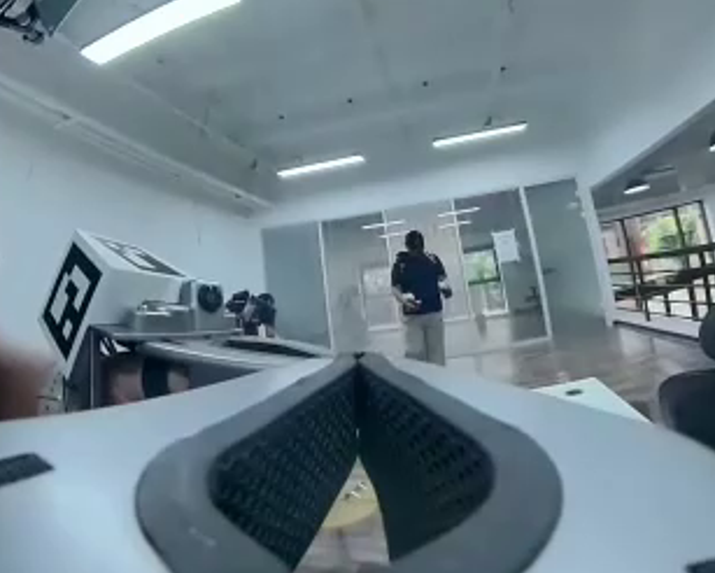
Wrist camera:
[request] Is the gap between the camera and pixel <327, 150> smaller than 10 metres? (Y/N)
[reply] Y
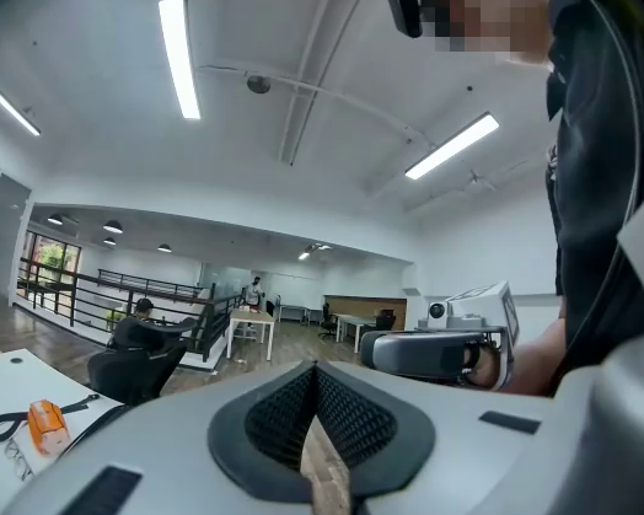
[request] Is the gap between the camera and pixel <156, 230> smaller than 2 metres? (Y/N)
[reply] N
